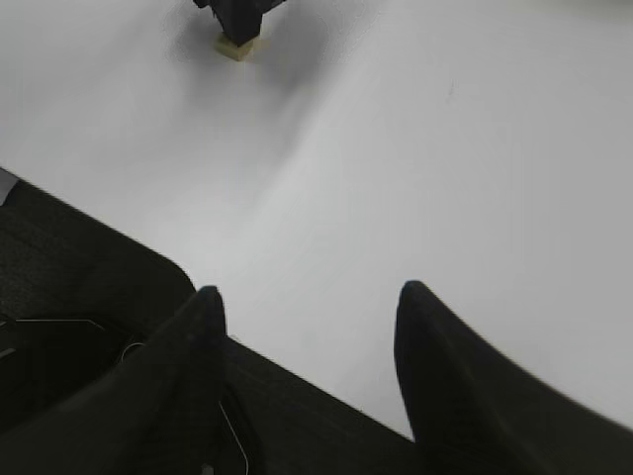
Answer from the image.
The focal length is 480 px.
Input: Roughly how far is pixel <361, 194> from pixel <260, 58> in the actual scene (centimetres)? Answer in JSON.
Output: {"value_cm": 13.1}
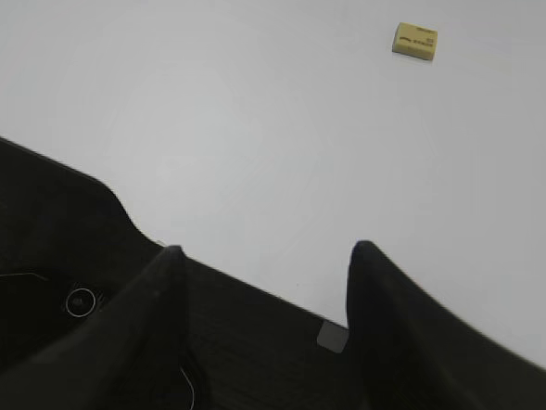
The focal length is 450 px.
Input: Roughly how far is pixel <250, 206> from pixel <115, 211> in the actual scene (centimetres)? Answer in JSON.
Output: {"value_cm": 77.2}
